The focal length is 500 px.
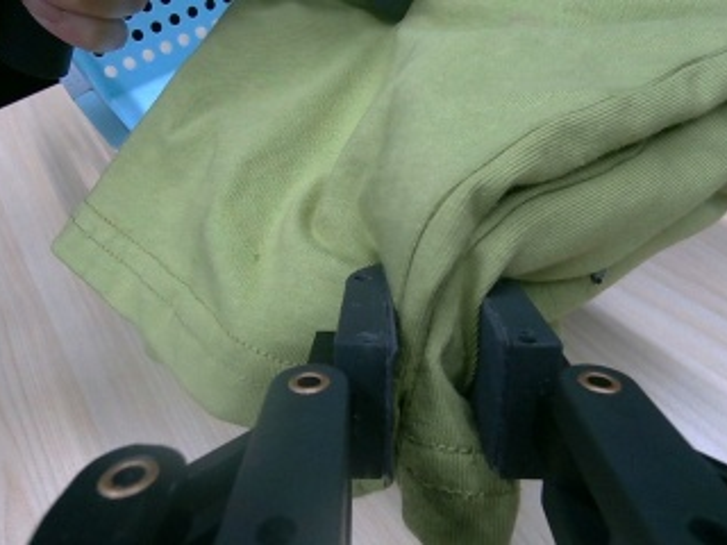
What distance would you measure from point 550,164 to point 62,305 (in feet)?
0.918

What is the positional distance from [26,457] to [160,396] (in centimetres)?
6.3

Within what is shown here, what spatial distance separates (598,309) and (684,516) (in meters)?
0.206

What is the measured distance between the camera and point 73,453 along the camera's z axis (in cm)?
22.7

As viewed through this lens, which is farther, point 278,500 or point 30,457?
point 30,457

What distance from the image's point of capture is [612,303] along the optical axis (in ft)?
0.771

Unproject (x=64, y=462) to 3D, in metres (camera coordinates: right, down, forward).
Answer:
(-0.133, 0.085, 0.225)

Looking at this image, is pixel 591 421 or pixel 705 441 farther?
pixel 705 441

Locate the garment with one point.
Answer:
(357, 146)

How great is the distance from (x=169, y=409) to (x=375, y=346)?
18.7 cm

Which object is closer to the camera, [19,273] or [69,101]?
[19,273]

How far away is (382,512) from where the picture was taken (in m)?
0.195

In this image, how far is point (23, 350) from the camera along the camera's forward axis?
0.263m

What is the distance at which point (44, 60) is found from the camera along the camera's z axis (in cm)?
18.5

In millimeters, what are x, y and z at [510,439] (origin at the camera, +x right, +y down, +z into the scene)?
(23, 26, 76)

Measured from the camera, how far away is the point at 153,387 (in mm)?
241

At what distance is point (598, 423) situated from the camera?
59mm

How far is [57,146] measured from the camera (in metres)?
0.365
